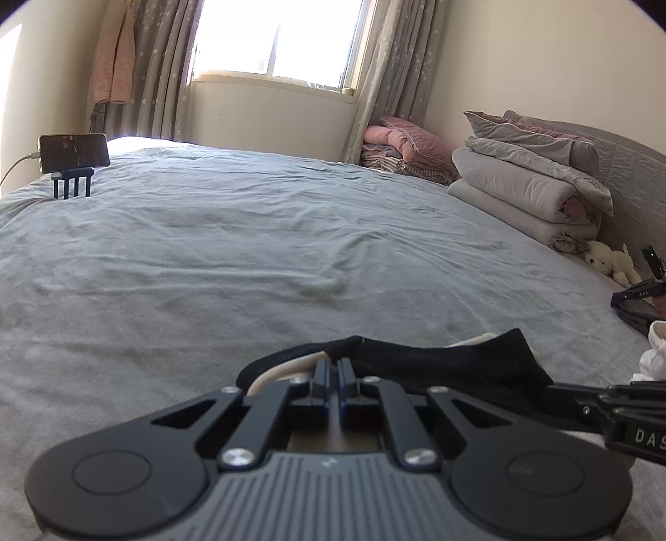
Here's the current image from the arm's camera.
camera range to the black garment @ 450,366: 0.18 m.
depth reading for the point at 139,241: 0.29 m.
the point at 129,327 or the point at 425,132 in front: The point at 129,327.
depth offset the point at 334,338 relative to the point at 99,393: 0.10 m.
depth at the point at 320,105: 2.09 m.
